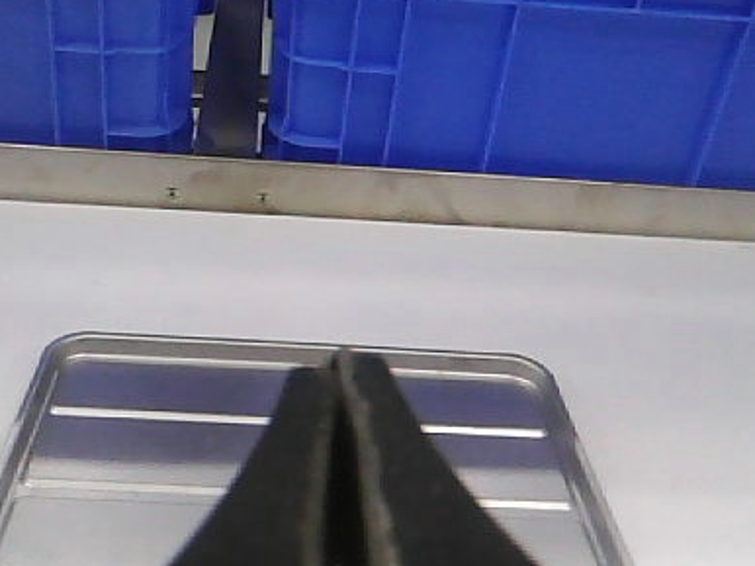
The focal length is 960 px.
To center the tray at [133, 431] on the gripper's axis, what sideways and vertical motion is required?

Left: 3.3 in; down: 6.9 in.

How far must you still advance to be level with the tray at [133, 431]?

9.6 in.

